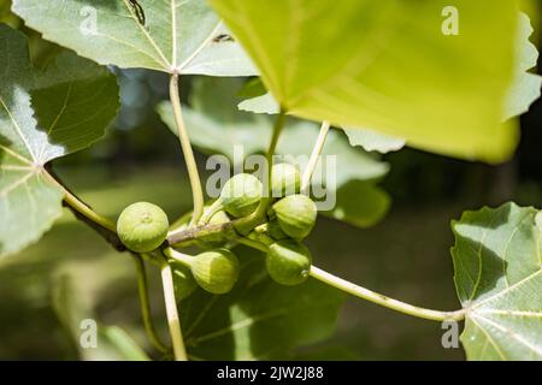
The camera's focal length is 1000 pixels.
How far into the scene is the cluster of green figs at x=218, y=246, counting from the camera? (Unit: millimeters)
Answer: Looks like 495 millimeters.
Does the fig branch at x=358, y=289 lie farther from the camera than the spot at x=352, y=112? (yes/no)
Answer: Yes
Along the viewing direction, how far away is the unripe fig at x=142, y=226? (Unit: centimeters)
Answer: That's 46.9 centimeters.
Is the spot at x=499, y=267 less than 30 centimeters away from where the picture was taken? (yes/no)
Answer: No
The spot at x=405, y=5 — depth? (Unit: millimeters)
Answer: 328 millimeters from the camera.
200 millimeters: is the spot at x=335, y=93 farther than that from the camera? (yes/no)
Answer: Yes
